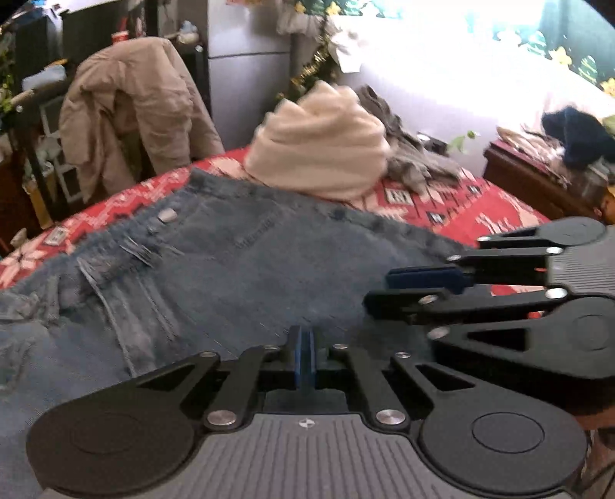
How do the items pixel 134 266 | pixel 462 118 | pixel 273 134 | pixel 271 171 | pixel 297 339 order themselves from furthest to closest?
pixel 462 118 > pixel 271 171 > pixel 273 134 > pixel 134 266 > pixel 297 339

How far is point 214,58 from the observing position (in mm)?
1077

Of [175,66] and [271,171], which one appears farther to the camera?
[175,66]

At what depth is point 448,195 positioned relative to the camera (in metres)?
0.33

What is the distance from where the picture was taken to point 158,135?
766 mm

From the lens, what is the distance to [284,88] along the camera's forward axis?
1.40m

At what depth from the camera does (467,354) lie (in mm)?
84

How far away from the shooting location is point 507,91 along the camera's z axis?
0.65 m

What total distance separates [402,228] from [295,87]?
53.25 inches

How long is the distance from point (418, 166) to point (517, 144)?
571 millimetres

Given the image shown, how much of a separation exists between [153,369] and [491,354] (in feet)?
0.56

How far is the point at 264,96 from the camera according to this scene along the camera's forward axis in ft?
4.55

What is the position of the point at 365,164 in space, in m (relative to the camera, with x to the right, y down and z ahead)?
(0.062, -0.111, 0.291)

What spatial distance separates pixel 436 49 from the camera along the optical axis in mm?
769

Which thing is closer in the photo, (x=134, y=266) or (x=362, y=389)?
(x=362, y=389)

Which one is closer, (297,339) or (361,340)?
(297,339)

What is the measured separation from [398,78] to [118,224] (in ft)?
4.03

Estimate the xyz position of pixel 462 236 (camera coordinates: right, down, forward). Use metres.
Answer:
(0.162, -0.033, 0.268)

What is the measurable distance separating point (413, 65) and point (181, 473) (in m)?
1.31

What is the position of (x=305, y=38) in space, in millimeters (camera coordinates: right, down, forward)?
(-10, -1238, 1184)

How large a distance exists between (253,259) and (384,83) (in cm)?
124.8

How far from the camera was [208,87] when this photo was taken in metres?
1.17

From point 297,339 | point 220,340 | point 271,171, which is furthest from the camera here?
point 271,171
